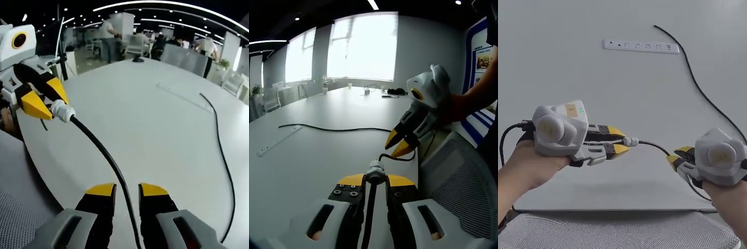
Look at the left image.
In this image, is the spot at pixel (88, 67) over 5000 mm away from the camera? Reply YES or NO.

NO

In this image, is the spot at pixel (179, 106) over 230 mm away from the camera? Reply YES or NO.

YES

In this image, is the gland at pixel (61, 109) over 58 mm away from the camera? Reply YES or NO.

YES

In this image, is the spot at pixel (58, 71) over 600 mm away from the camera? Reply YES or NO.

YES

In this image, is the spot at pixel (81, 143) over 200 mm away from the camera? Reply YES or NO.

YES

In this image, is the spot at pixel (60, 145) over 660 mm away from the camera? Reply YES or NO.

NO

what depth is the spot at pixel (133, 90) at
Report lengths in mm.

488 mm

